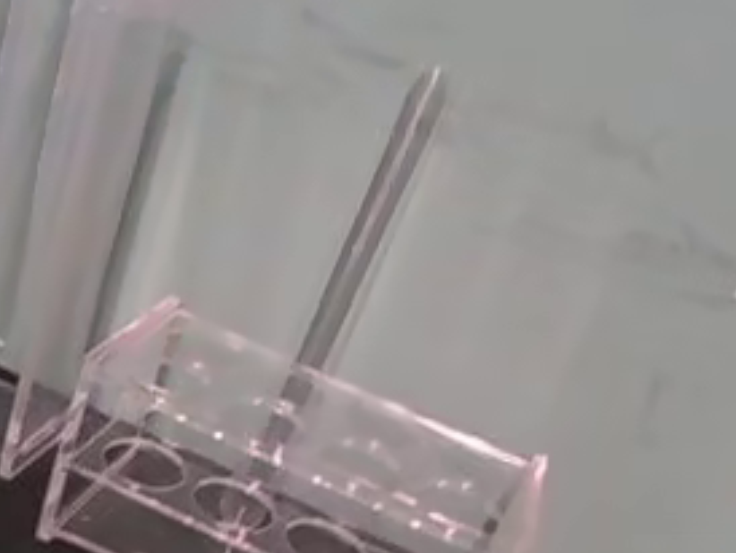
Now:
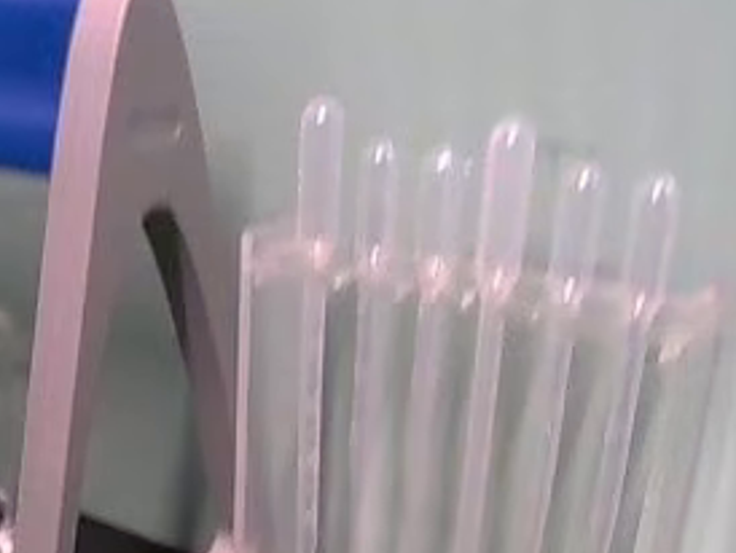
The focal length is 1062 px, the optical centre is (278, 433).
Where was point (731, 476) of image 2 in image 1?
[182, 172]
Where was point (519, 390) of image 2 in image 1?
[6, 59]
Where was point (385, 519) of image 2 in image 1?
out of view
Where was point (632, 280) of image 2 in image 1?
out of view
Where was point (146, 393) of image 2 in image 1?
out of view
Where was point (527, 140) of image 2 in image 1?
out of view
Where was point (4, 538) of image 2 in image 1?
out of view
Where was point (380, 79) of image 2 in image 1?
out of view
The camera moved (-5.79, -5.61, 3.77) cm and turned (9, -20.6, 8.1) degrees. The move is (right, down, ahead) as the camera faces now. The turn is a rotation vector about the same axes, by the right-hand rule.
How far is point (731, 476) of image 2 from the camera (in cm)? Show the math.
Same point in image 1: (182, 172)
Lens distortion: small
Corrected for the turn = (182, 172) rotated by (-9, 20.6, -8.1) degrees = (543, 329)
Disparity in x = 543 − 731 = -188 px
Pixels from centre = 543 − 278 = 265 px
Depth = (focal length × move right − pixels from centre × move ahead) ÷ disparity = (1062 × (-5.79) − 265 × 3.77) ÷ (-188) = (-6148.98 − 999.05) ÷ (-188) = -7148.03 ÷ (-188) = 38.0 cm
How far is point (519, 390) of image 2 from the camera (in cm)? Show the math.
Same point in image 1: (6, 59)
Lens distortion: small
Corrected for the turn = (6, 59) rotated by (-9, 20.6, -8.1) degrees = (361, 260)
Disparity in x = 361 − 519 = -158 px
Pixels from centre = 361 − 278 = 83 px
Depth = (focal length × move right − pixels from centre × move ahead) ÷ disparity = (1062 × (-5.79) − 83 × 3.77) ÷ (-158) = (-6148.98 − 312.91) ÷ (-158) = -6461.89 ÷ (-158) = 40.9 cm
